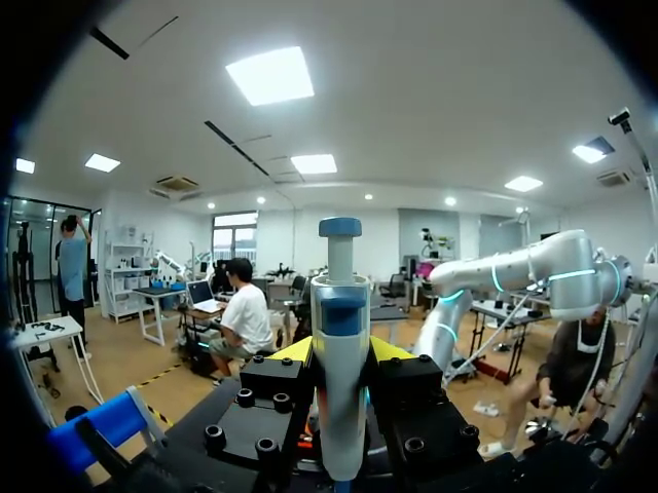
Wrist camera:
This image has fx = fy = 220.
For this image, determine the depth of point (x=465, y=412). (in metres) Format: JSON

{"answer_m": 1.246}

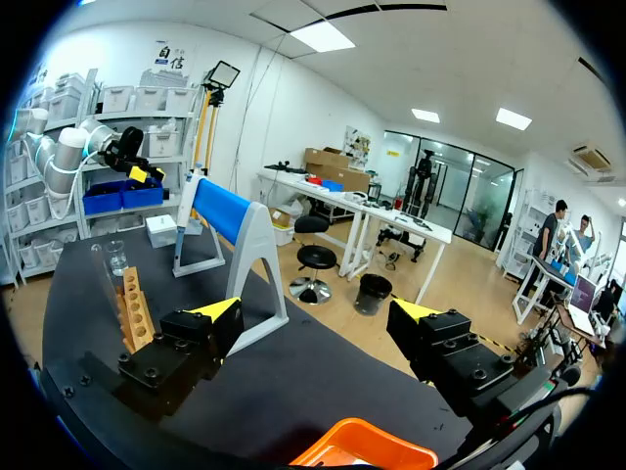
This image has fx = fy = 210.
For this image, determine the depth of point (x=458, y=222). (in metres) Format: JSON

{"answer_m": 4.556}

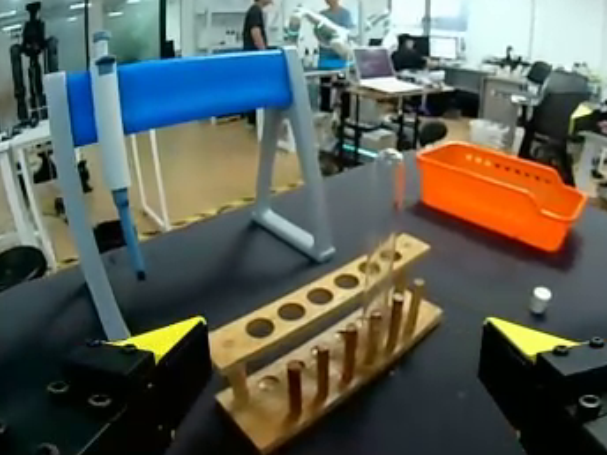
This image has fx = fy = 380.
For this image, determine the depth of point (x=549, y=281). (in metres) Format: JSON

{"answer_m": 0.428}

